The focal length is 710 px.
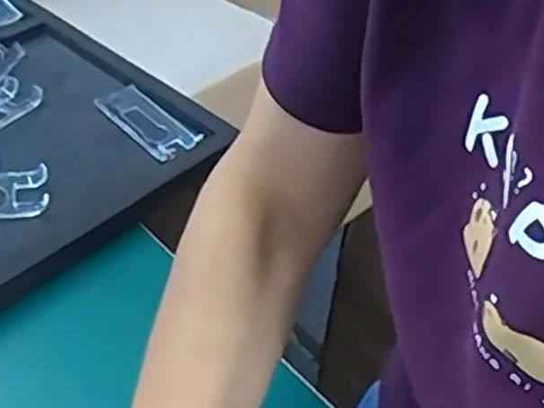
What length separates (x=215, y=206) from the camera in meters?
0.324

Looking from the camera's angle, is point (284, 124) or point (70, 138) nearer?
point (284, 124)

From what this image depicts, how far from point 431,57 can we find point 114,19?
949 mm

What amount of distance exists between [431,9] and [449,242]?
0.255ft

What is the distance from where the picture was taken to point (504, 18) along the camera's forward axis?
8.02 inches

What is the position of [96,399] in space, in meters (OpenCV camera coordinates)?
(-0.113, 0.126, 0.451)

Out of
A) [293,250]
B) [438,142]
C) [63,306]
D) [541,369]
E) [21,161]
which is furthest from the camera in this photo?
[21,161]

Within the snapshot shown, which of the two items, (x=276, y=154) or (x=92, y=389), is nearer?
(x=276, y=154)

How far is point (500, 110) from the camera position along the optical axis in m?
0.213

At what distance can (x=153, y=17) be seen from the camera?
1107mm

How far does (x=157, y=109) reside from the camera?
645 mm

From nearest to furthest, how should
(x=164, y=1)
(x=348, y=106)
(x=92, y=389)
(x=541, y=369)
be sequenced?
(x=541, y=369) < (x=348, y=106) < (x=92, y=389) < (x=164, y=1)

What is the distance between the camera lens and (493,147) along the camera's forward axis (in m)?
0.218

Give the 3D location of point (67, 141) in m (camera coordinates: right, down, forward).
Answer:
(-0.176, -0.054, 0.602)

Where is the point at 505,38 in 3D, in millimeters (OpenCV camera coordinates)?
(67, -48, 206)

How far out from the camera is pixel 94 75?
676 mm

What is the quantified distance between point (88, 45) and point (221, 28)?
1.389 ft

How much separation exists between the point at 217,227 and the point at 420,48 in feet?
0.433

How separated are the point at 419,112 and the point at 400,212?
0.129 feet

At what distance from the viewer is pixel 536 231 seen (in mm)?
183

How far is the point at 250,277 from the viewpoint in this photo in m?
0.318

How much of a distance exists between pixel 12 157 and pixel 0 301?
148 millimetres
